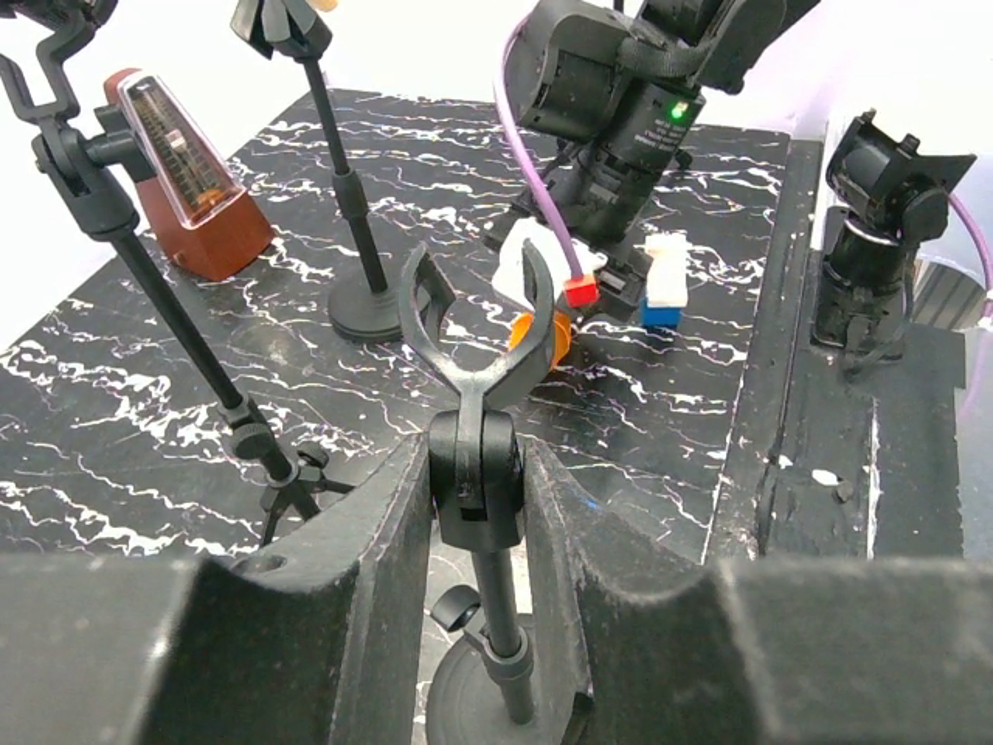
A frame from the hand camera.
The separation between the fingertips and the emptied stand seen at (287, 27) measures 33 cm.
